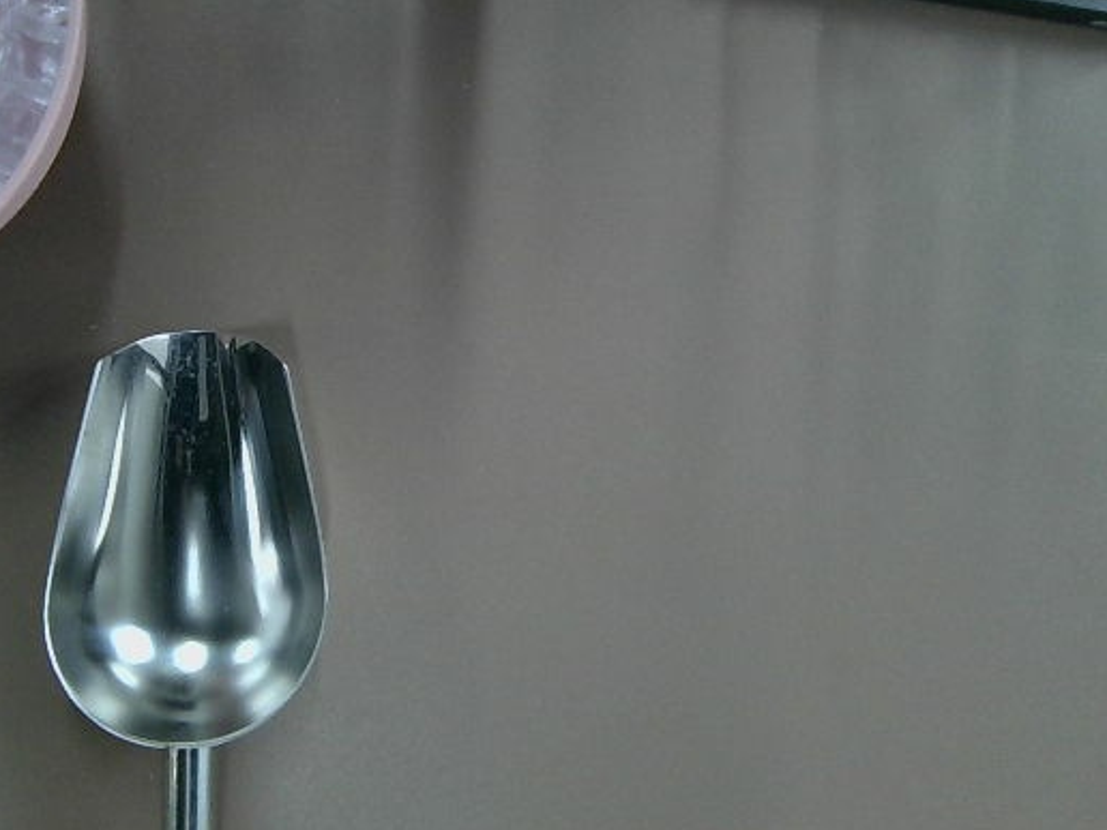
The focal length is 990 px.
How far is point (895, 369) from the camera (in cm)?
40.9
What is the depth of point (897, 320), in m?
0.409
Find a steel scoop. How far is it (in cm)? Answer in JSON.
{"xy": [185, 547], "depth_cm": 35.4}
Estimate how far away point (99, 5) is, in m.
0.378
